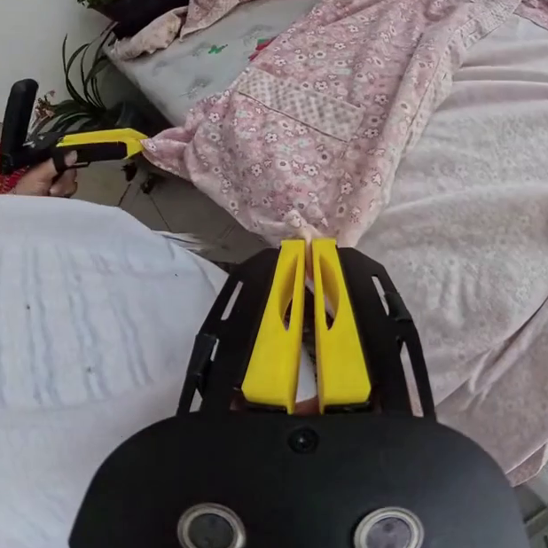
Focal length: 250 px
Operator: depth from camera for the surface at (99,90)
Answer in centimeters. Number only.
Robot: 79.8
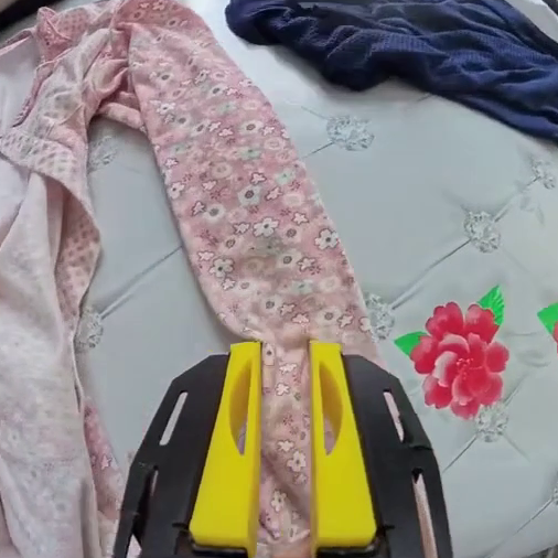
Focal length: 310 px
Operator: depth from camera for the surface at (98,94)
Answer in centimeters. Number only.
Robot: 21.4
